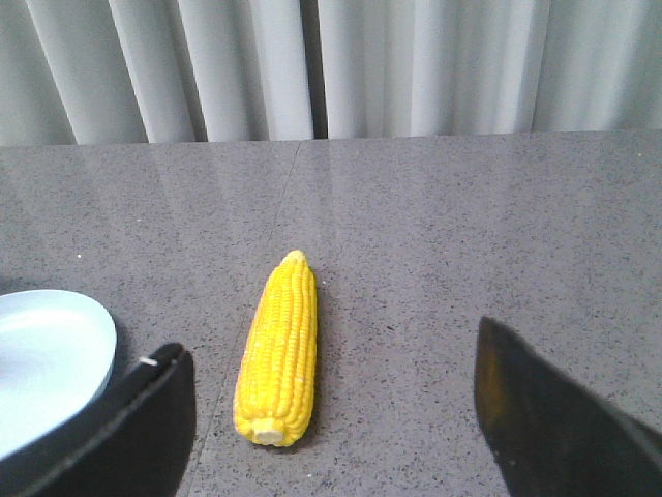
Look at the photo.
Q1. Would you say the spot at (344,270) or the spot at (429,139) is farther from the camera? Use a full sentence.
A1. Out of the spot at (344,270) and the spot at (429,139), the one further from the camera is the spot at (429,139).

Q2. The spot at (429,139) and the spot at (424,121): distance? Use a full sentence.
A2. Taking depth into account, the spot at (429,139) and the spot at (424,121) are 2.7 centimeters apart.

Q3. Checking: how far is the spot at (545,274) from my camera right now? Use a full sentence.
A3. Measured from the camera, the spot at (545,274) is 45.0 centimeters away.

